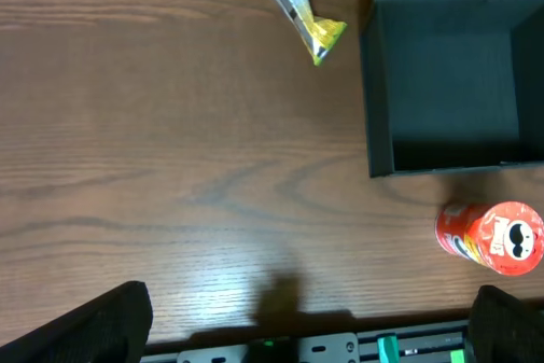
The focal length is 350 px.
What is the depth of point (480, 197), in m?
0.435
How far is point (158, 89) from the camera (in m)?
0.417
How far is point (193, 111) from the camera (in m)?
0.418
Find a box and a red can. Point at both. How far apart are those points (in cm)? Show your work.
Box: at (468, 111), depth ≈ 43.7 cm
Red can: at (493, 235), depth ≈ 33.4 cm
Offset in the image plane ≈ 14.0 cm
Depth offset = 43.7 - 33.4 = 10.3 cm
Distance = √(offset in the image plane² + depth offset²) = √(14.0² + 10.3²) = 17.4 cm
